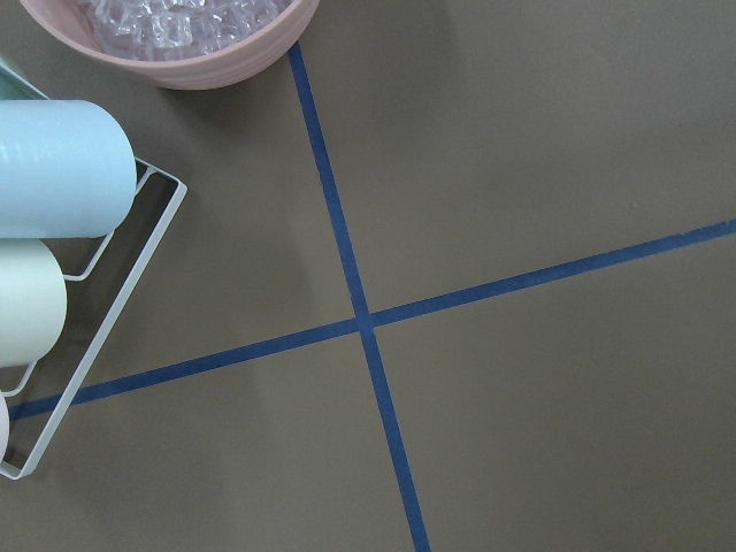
1. Locate any pastel cups and estimate the distance from the camera (cm). If something is missing from the image, reply "N/A".
column 52, row 167, 25.2 cm
